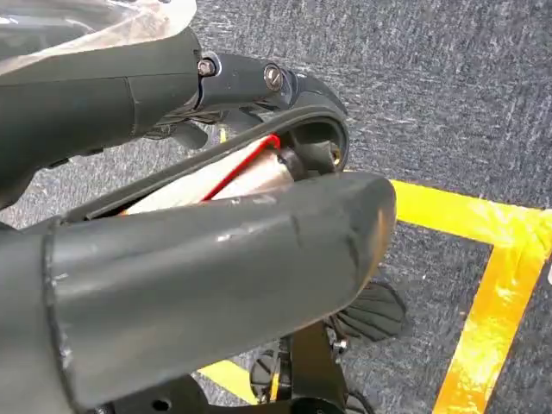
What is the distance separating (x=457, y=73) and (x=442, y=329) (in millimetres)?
389

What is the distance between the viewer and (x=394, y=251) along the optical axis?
2.003 feet

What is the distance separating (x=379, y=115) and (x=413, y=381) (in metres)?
0.435

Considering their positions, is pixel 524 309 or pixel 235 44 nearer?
pixel 524 309

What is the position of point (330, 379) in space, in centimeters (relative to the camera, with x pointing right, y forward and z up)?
(4.9, 33.5, -15.6)

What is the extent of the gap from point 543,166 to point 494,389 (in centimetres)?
32.9

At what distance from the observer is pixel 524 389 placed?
54.2cm

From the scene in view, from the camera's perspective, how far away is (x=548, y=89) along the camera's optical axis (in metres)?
0.519

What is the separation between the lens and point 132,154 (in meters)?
0.868

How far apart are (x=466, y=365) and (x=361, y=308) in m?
0.170

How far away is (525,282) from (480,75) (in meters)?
0.302

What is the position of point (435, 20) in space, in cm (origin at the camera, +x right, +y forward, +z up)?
(24.1, 57.3, 28.4)

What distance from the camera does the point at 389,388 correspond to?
0.623 metres

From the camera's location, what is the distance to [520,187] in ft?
1.759

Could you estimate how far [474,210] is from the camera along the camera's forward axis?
561 millimetres

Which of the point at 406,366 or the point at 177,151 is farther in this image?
the point at 177,151

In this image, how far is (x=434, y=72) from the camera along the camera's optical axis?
0.577 m

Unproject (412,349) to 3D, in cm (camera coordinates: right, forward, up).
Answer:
(21.8, 60.5, -23.0)

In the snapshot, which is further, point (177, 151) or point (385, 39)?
point (177, 151)

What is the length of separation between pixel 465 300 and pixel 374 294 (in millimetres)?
131

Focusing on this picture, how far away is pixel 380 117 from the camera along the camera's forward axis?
2.014 ft
